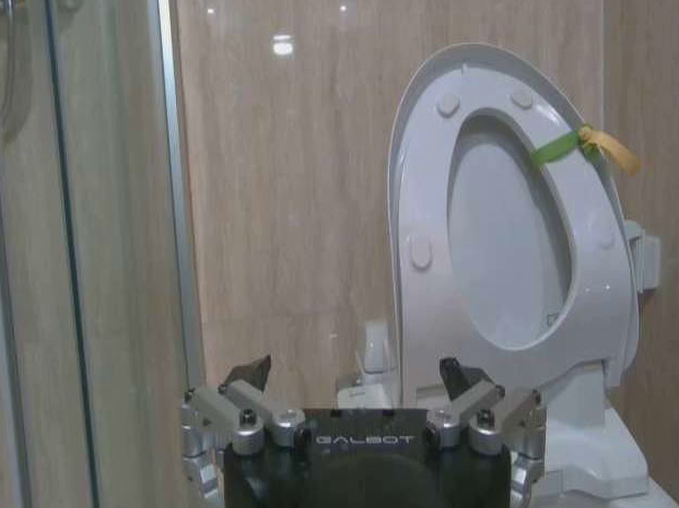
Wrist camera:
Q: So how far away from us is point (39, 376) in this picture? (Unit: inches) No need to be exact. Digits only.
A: 16
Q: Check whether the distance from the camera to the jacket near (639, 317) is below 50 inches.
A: No jacket in view
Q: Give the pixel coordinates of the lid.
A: (502, 241)
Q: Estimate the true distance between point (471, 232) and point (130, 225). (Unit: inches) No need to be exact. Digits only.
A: 24
